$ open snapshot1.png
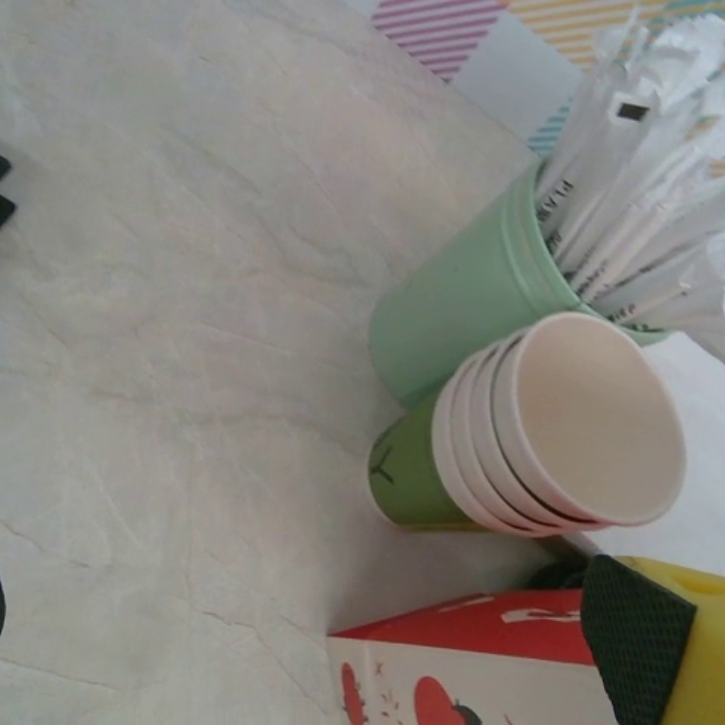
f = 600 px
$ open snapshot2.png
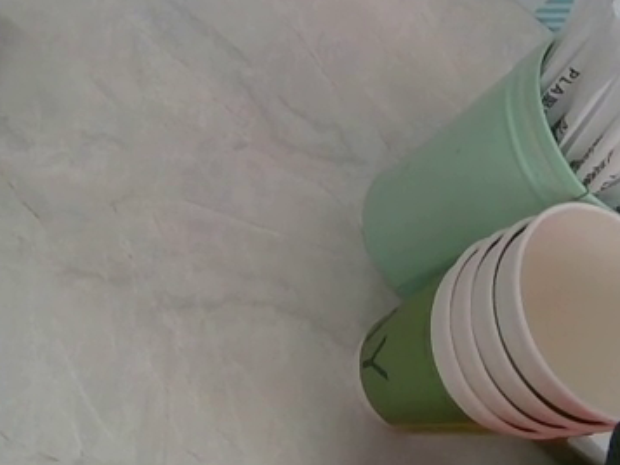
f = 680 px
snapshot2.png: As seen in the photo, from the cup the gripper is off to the left.
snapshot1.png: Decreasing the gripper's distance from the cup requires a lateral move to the right.
